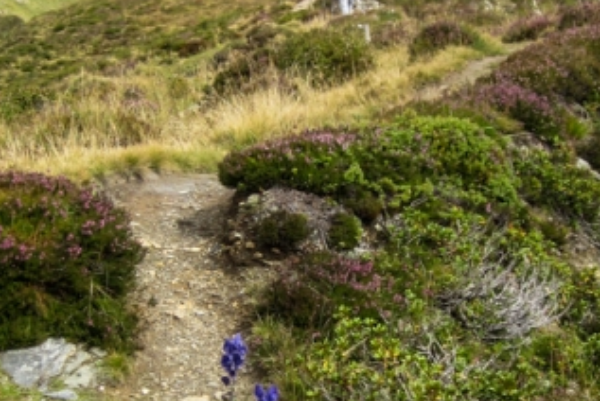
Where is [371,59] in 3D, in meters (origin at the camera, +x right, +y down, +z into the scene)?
(1.54, -2.99, 17.06)

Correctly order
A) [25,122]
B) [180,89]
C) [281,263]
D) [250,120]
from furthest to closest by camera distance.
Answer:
[180,89]
[25,122]
[250,120]
[281,263]

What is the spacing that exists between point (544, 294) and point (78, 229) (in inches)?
175

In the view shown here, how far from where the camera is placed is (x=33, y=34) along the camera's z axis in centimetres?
4389

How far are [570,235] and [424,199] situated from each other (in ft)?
7.77

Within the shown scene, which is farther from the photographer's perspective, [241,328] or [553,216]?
[553,216]

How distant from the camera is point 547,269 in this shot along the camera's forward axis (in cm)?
803

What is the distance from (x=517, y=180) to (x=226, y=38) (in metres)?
20.5

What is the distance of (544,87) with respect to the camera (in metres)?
12.4

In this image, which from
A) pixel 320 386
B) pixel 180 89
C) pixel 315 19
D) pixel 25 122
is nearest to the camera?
pixel 320 386

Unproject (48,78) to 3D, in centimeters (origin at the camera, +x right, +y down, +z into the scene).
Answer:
(-1025, -493, 3258)

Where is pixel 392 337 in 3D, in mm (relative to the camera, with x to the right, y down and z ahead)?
(786, 1162, 6547)

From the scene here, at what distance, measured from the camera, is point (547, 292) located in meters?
7.60

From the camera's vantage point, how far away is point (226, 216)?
8.94m

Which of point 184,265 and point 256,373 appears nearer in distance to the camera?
point 256,373

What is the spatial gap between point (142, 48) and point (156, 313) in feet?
89.0

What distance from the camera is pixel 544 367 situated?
646 centimetres

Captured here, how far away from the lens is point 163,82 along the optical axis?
69.7ft

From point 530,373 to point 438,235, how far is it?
257 centimetres

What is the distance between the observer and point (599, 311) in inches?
307

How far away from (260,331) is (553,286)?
3.04 m

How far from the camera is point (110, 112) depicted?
44.6ft

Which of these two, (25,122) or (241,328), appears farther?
(25,122)
